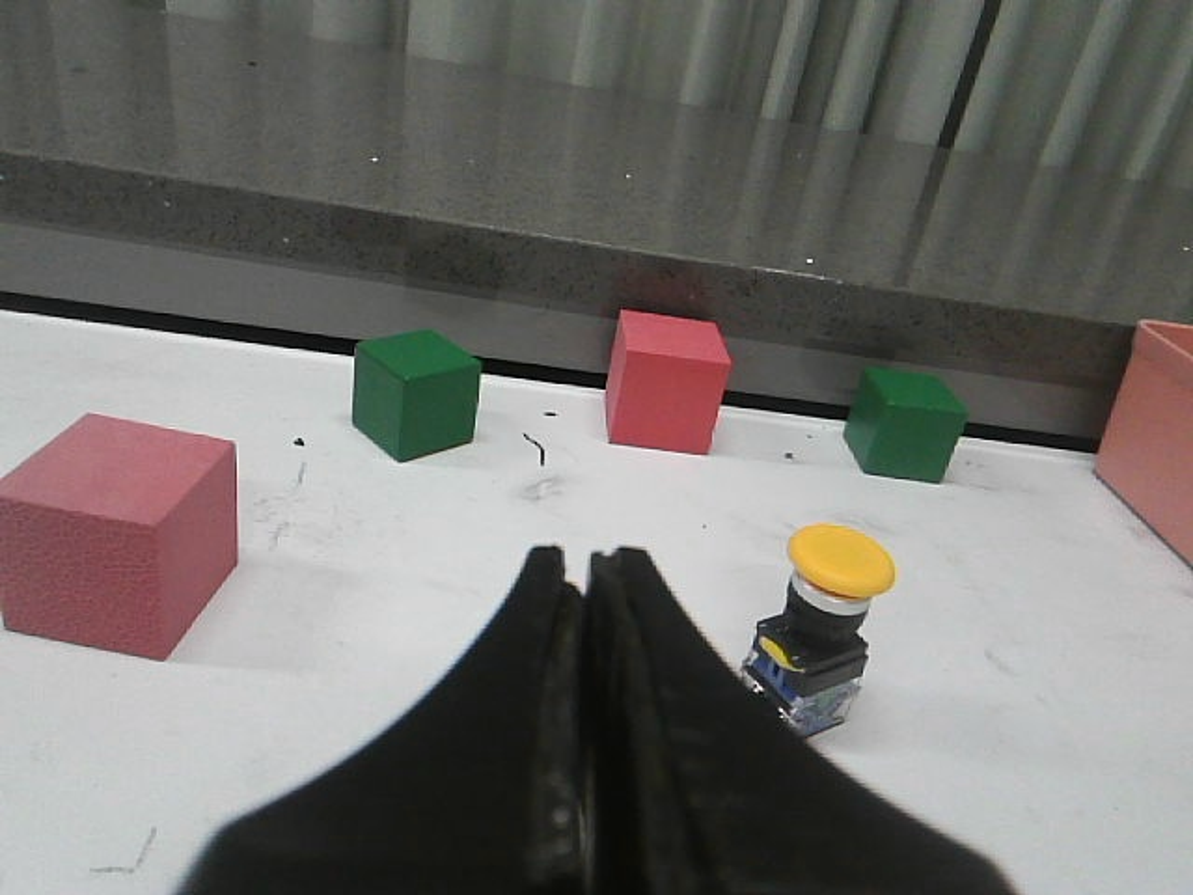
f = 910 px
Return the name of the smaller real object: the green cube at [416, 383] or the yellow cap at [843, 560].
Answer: the yellow cap
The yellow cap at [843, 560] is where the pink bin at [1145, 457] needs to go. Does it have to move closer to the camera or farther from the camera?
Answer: closer
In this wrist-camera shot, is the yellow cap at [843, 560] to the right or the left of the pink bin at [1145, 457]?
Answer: left
